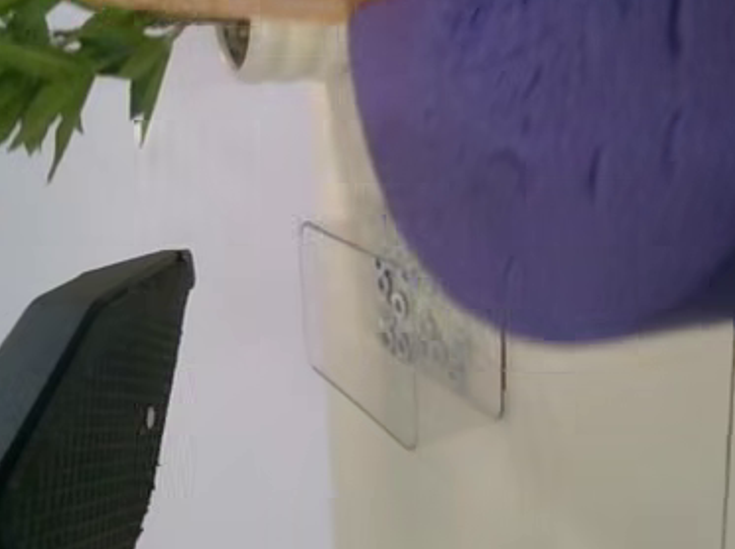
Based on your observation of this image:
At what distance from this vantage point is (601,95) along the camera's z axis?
0.208 ft

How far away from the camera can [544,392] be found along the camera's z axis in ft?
1.154

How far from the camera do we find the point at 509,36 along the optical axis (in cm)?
7.0

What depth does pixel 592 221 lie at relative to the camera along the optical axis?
70 millimetres

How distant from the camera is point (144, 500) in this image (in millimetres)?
86

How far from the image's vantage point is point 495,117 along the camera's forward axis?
0.075 m

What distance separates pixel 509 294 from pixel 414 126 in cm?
2.2

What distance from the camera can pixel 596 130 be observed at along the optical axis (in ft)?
0.214

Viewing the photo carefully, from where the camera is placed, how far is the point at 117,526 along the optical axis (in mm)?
79

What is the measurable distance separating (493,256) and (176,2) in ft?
0.148

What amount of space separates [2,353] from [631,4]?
0.063 meters

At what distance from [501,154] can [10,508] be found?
53 millimetres

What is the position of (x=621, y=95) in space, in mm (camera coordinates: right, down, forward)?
(21, -15, 62)

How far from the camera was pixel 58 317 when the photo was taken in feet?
0.249

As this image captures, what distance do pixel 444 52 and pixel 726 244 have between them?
0.035 meters

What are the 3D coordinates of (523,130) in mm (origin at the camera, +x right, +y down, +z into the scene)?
(15, -14, 73)

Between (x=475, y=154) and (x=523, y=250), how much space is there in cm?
1.1

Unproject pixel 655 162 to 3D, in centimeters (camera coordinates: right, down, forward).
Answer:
(2.3, -0.9, 6.1)
